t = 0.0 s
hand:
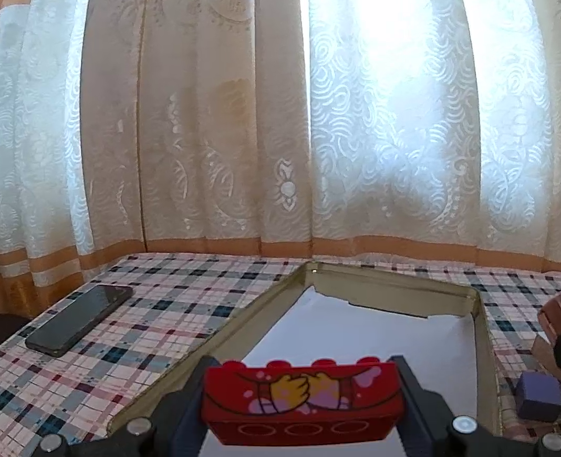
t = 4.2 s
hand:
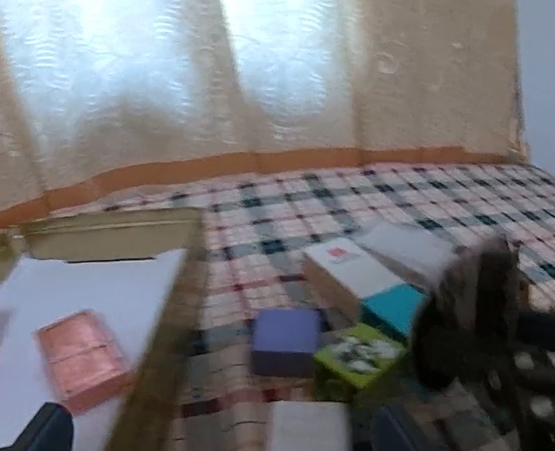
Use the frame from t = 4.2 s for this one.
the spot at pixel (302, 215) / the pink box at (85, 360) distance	267 mm.
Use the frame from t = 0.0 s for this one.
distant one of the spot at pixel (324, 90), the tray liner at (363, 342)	The spot at pixel (324, 90).
